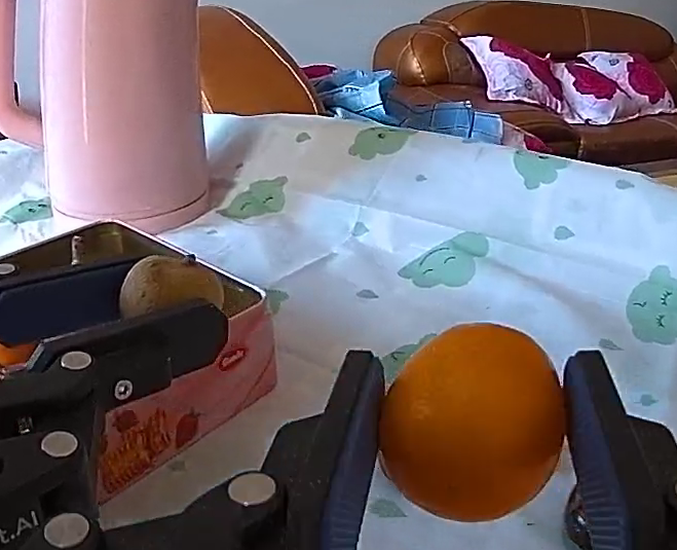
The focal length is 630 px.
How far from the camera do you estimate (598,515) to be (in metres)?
0.08

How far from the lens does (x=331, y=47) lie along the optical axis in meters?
2.68

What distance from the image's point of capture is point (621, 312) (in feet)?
1.20

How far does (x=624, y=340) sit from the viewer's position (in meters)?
0.33

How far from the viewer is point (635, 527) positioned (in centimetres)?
6.9

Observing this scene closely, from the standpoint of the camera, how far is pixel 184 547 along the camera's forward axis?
0.07 m

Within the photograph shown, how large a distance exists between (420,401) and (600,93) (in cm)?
275.2

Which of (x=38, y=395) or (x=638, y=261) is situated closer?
(x=38, y=395)

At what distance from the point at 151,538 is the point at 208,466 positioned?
0.19 m

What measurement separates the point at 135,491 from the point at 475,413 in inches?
7.33

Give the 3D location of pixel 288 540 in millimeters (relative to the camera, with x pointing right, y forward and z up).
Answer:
(-8, 78, -35)

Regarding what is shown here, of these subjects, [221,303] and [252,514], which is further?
[221,303]

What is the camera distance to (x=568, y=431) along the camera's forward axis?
0.354 feet

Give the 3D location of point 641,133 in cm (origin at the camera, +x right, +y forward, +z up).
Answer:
(126.9, 239.4, 59.1)

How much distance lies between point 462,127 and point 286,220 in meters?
1.23

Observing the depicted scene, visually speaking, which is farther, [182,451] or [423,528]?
[182,451]

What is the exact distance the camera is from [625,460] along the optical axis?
0.266ft
